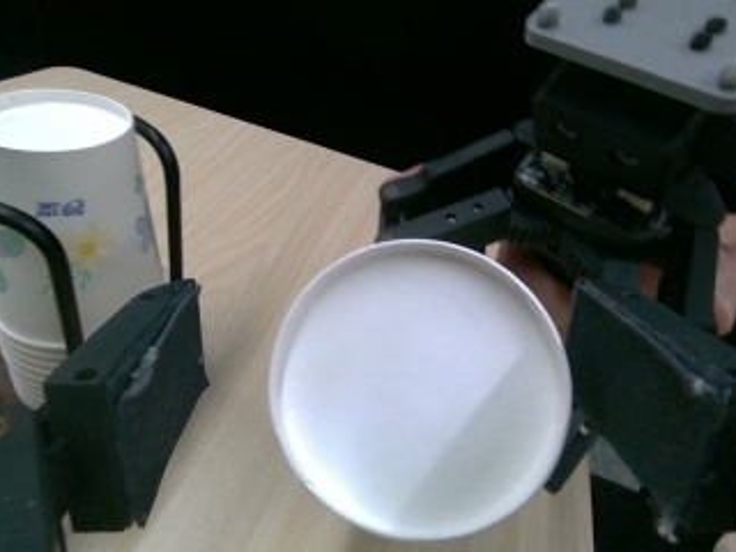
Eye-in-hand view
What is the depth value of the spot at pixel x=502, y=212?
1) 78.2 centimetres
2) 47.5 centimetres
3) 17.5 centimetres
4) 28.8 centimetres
3

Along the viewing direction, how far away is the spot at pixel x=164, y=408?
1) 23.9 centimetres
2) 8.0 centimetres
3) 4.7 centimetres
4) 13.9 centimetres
2

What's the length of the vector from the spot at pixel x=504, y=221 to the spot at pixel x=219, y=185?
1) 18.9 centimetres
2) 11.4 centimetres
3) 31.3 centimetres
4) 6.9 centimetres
3

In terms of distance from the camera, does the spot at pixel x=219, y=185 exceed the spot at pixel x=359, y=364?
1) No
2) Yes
2

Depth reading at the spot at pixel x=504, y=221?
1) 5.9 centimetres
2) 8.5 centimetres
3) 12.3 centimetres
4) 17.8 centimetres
4

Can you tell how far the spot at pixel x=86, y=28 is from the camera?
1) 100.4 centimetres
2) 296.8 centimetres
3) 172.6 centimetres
1

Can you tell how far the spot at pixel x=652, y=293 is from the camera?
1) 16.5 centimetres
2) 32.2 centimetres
1

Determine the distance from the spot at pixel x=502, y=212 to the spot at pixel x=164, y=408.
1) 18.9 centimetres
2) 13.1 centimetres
2

